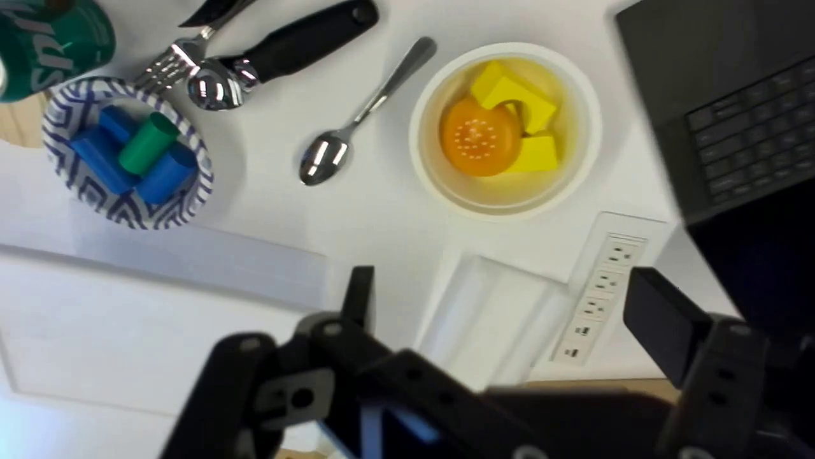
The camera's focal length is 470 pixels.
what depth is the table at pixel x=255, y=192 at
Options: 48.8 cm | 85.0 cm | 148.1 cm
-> 48.8 cm
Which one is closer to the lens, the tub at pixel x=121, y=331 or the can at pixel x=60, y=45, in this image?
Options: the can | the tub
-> the can
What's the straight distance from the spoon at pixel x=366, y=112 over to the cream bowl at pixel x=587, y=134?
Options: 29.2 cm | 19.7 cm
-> 19.7 cm
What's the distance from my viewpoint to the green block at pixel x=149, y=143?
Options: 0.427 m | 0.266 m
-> 0.427 m
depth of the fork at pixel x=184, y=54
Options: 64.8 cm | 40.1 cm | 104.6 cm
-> 40.1 cm
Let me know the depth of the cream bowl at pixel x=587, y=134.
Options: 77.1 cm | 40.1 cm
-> 40.1 cm
